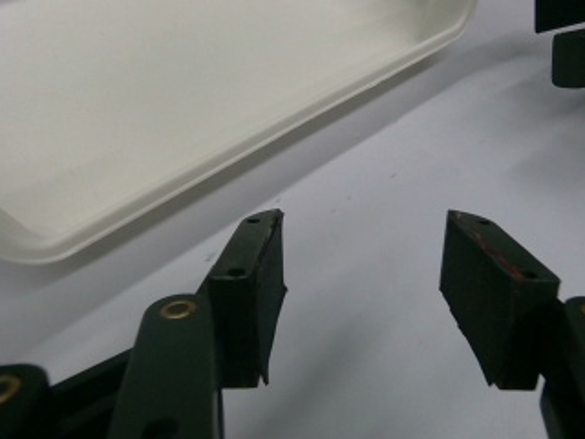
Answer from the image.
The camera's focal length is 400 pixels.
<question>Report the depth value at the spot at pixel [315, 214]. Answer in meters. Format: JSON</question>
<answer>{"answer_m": 0.162}</answer>
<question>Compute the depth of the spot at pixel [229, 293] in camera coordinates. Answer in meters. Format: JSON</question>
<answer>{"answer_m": 0.073}</answer>
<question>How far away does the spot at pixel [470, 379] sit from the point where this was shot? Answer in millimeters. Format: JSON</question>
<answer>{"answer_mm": 129}</answer>
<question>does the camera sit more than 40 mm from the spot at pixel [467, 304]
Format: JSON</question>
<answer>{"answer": true}</answer>
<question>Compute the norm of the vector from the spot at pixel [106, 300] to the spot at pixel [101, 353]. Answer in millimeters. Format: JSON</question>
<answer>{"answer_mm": 18}</answer>
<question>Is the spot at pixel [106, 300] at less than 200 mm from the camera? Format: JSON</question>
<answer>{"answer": true}</answer>
